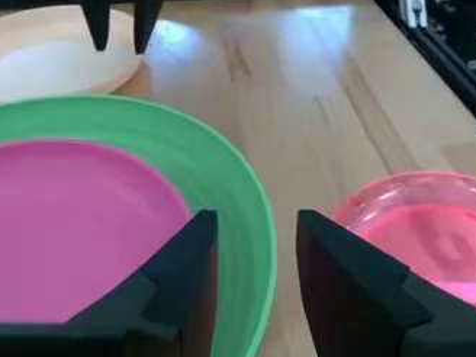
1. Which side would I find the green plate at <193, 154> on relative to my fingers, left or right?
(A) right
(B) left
(B) left
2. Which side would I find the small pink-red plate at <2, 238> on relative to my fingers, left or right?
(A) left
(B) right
(A) left
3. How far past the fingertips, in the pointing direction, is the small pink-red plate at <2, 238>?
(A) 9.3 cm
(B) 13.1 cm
(B) 13.1 cm
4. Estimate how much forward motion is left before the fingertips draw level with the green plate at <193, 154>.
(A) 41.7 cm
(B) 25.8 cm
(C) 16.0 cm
(C) 16.0 cm
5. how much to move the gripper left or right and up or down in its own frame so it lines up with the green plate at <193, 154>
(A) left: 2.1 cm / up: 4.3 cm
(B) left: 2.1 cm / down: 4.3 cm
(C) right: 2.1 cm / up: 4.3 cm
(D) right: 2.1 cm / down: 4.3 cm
(B) left: 2.1 cm / down: 4.3 cm
